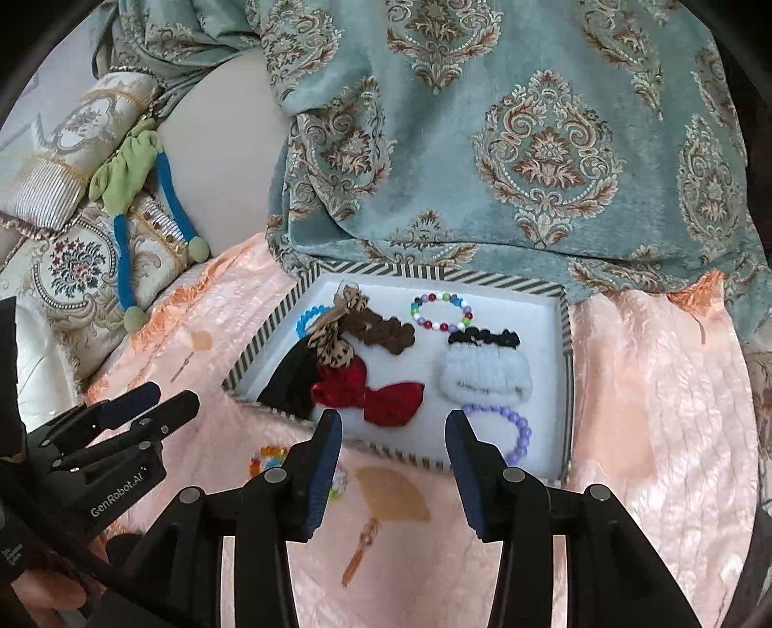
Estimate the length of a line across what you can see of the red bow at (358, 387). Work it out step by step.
Real size ≈ 9.8 cm
Edge pixels: (319, 374), (417, 408)
Apparent size = √((417 − 319)² + (408 − 374)²) = 104 px
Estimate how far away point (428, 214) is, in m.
0.409
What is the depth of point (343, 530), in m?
0.197
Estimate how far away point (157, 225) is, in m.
0.586
